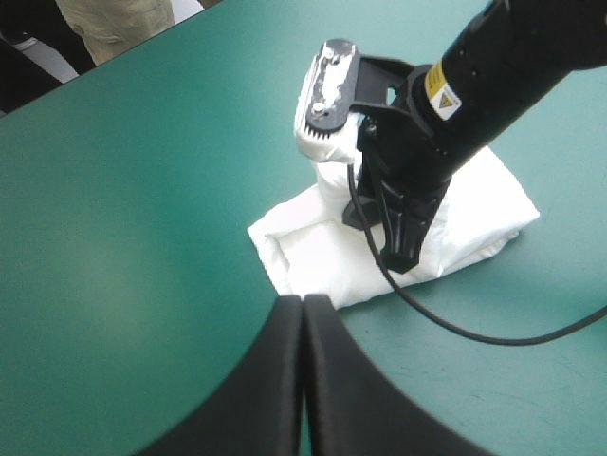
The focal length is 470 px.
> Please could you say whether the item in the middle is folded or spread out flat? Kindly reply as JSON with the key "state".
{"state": "folded"}
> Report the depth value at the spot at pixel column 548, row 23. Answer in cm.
20.4
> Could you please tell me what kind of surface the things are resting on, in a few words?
A flat, plain green surface
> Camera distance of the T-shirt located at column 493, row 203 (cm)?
43.0
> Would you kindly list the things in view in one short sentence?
There is a piece of white cloth, a black and white robotic arm or gripper with a dark cable, a dark pointed gripper at the bottom edge, and a partly visible tan item at the top left.
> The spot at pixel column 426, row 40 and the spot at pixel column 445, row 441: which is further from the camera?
spot at pixel column 426, row 40
